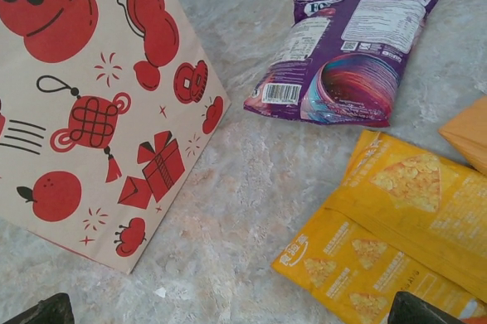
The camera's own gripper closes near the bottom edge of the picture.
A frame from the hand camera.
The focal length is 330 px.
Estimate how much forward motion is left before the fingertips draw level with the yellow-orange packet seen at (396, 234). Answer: 102 mm
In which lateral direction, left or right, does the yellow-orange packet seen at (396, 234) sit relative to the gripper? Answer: right
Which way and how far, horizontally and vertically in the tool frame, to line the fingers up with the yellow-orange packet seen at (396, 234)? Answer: 104 mm to the right, then 39 mm down
